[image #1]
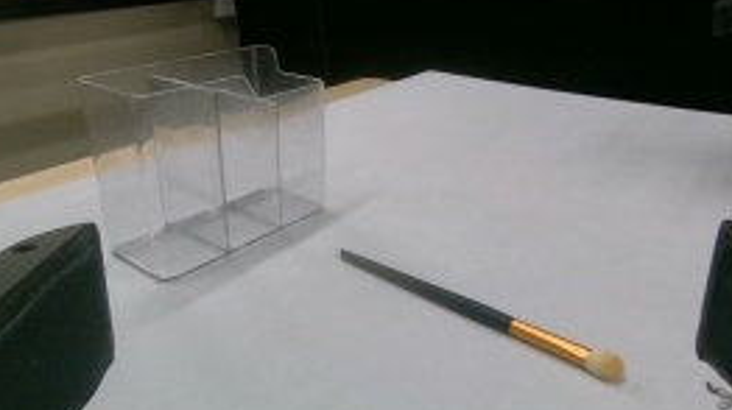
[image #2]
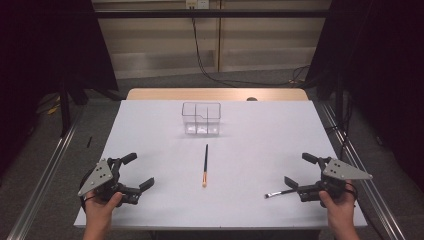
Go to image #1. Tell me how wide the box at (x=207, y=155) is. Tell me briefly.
Roughly 5.2 in.
